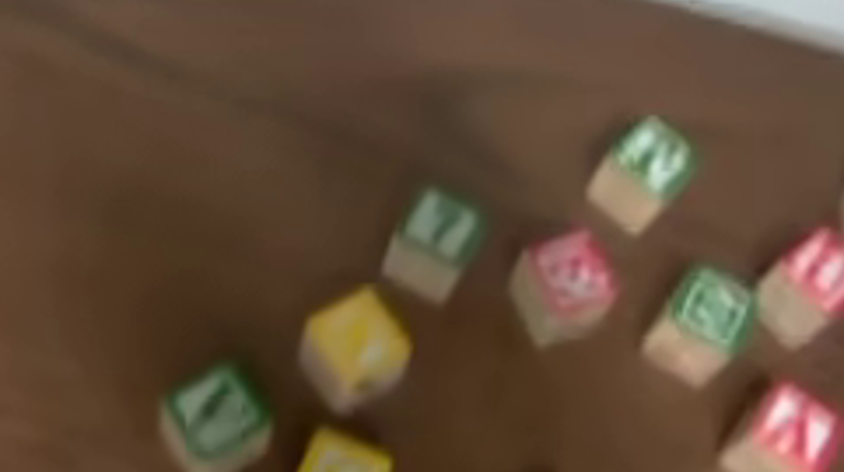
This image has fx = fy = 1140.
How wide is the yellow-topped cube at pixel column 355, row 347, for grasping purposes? 3.8cm.
